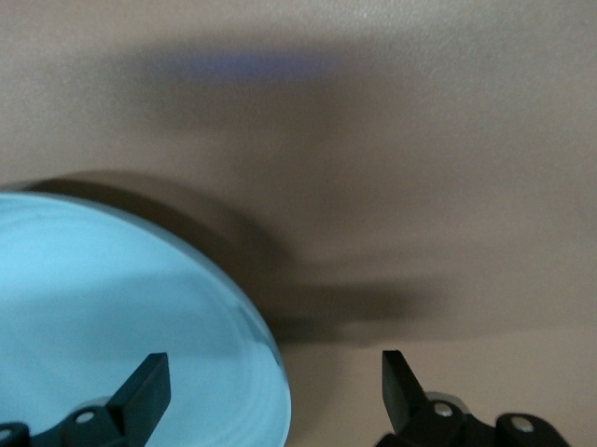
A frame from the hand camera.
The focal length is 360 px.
The surface at column 438, row 237 appears at a camera distance of 152 millimetres.
Of the surface at column 353, row 15 and the surface at column 348, row 412, the more distant from the viewpoint is the surface at column 348, row 412.
The surface at column 111, row 44 has a depth from the camera of 129 millimetres.
Seen from the camera, the surface at column 453, row 361 lies at a depth of 180 millimetres.
Looking at the surface at column 520, row 186 and the surface at column 100, row 322, the camera sits closer to the surface at column 520, row 186.
